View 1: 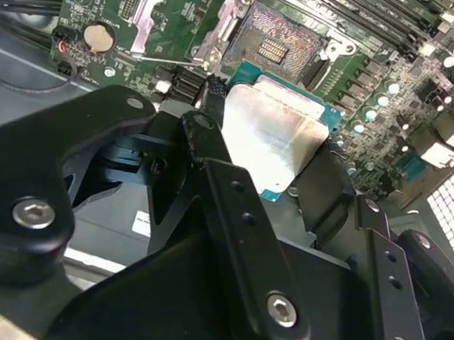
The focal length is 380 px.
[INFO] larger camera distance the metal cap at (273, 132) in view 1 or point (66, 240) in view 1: the metal cap at (273, 132) in view 1
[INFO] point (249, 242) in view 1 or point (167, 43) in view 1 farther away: point (167, 43) in view 1
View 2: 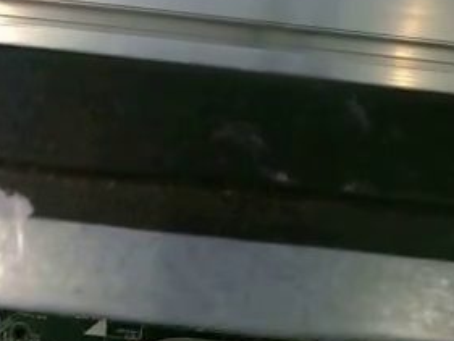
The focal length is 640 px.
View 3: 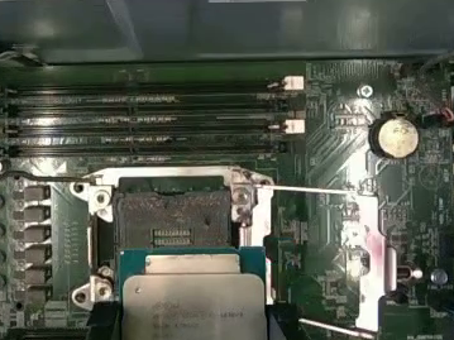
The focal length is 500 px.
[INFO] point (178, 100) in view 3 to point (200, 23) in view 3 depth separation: 76mm
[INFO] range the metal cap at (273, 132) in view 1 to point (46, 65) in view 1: 217mm
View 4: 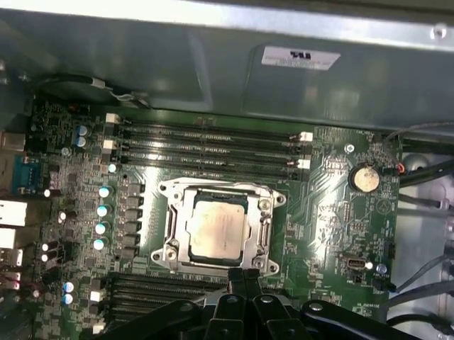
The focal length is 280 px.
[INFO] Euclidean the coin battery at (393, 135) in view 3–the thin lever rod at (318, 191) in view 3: 46mm
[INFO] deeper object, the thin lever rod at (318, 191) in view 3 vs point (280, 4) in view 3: the thin lever rod at (318, 191) in view 3
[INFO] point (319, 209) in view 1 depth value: 132mm
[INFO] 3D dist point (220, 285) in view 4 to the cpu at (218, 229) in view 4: 46mm
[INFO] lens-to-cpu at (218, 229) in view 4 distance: 218mm
